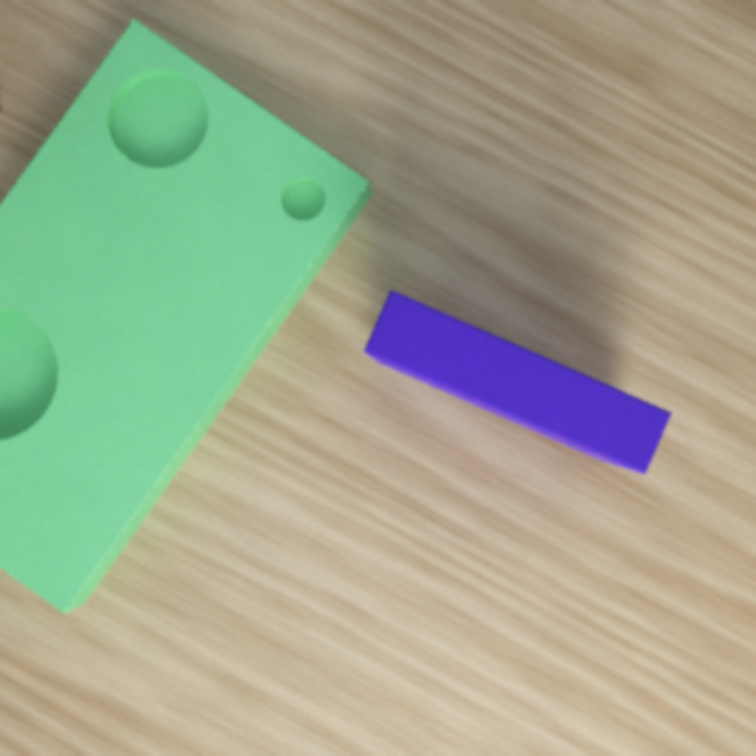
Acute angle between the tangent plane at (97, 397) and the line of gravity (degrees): 90 degrees
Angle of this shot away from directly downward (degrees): 4 degrees
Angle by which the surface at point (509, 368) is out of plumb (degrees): 90 degrees
